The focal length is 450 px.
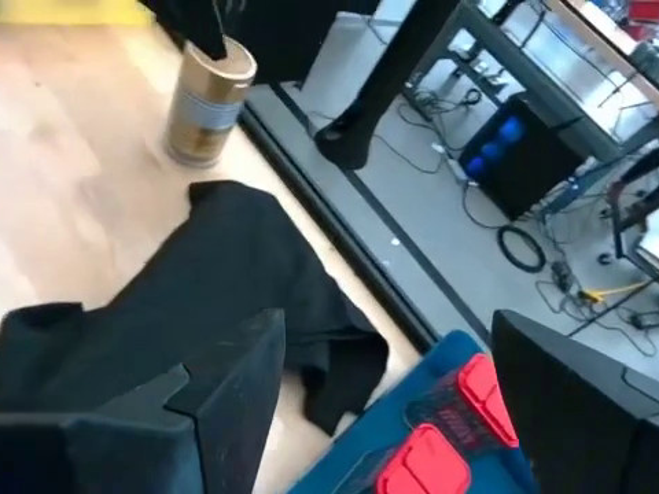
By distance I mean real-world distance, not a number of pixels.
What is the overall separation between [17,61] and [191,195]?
20.3 centimetres

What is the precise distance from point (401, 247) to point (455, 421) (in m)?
1.54

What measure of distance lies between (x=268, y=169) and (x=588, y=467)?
451 millimetres

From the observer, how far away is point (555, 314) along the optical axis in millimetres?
2085

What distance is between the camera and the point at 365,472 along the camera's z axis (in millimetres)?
298

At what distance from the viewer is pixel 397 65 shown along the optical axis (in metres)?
1.71

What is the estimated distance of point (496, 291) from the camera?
78.21 inches

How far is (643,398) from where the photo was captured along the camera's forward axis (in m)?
0.06

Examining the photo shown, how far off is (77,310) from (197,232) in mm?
96

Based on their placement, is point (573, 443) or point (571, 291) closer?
point (573, 443)

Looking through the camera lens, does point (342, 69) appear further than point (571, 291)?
Yes

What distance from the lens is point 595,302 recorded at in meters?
2.27

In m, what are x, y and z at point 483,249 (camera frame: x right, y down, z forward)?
(0.752, 0.011, 2.135)

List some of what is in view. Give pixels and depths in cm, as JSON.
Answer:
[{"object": "red boxes", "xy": [433, 432], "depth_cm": 29.5}]

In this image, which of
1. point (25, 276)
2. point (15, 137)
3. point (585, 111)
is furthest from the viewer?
point (585, 111)

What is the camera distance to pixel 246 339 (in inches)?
3.38

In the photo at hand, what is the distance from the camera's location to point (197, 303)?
318 mm

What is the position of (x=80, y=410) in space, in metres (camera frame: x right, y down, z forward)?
(-0.136, 0.090, 0.247)
